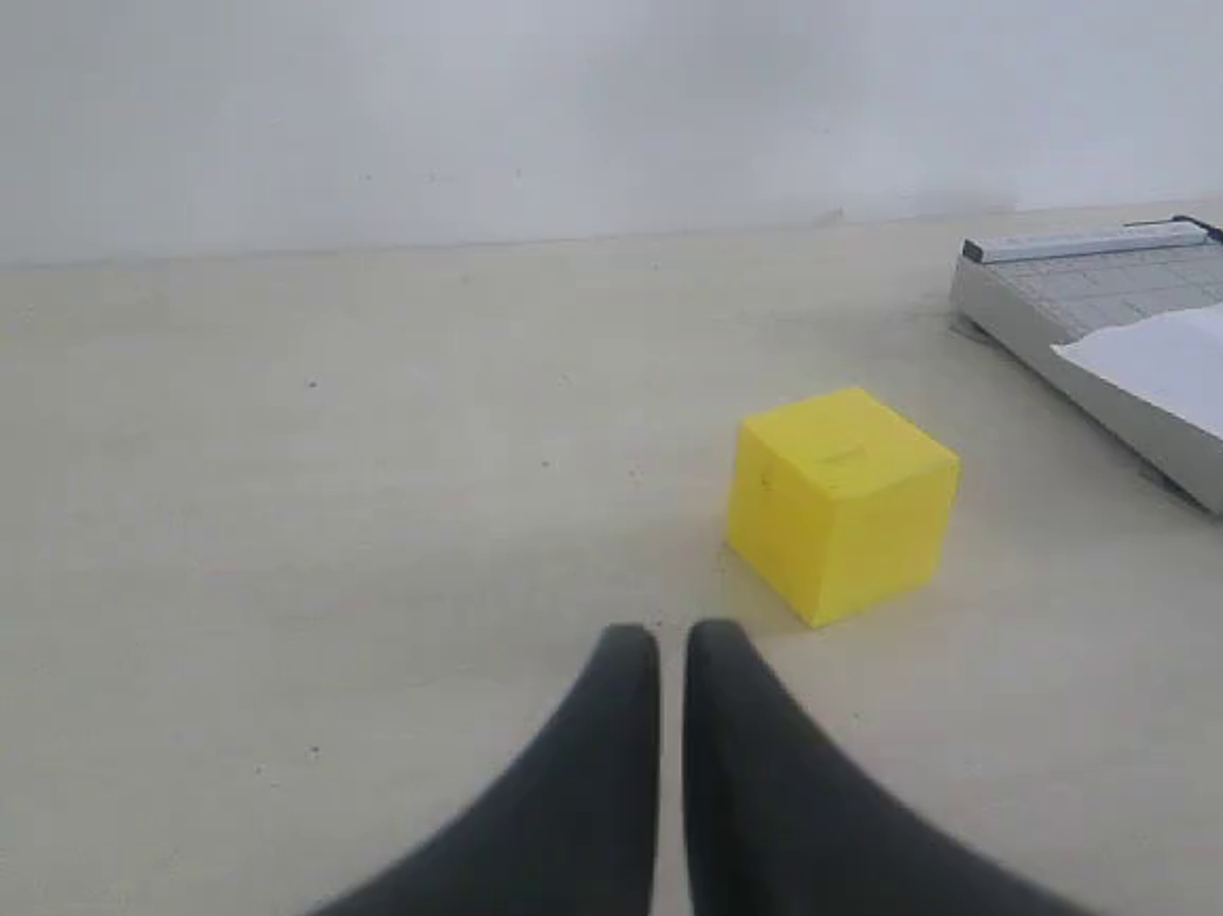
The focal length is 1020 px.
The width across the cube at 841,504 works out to 9 centimeters.
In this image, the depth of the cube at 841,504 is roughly 36 centimeters.
